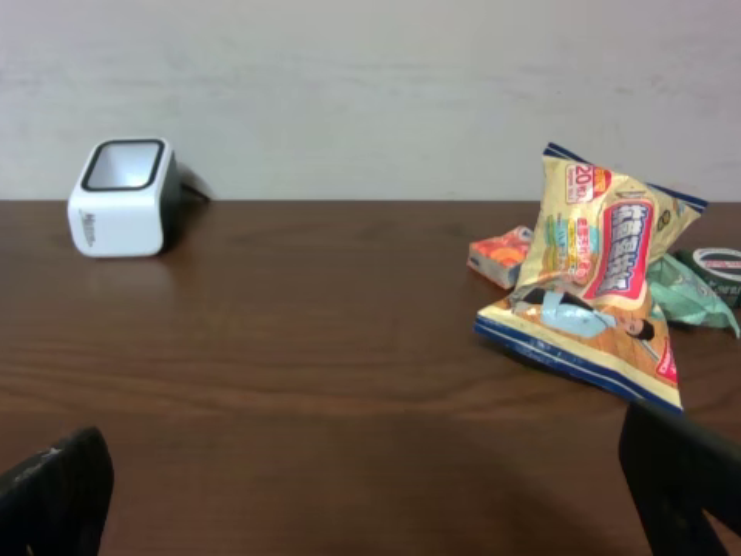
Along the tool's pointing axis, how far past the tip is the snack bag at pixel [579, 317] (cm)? 21.2
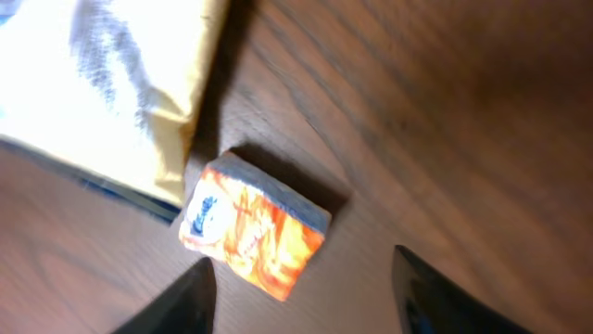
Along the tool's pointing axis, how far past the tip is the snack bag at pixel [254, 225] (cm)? 5.5
